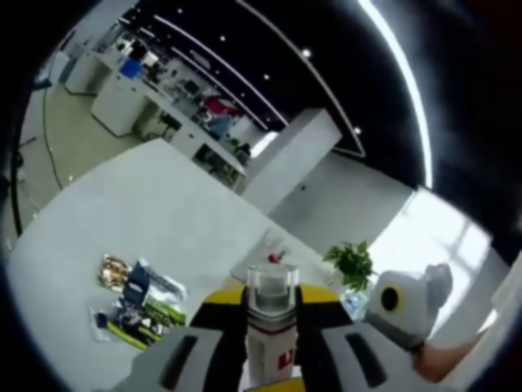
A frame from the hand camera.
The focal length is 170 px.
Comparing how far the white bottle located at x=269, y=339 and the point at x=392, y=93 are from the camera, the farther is the point at x=392, y=93.
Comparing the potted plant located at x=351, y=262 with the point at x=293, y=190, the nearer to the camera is the potted plant located at x=351, y=262.
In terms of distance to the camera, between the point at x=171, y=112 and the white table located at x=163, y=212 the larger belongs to the point at x=171, y=112.
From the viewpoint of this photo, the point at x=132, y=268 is 0.2 m away.
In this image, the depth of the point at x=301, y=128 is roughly 2.7 m.
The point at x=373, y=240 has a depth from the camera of 2.2 m.
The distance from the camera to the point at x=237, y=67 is 3.5 m.
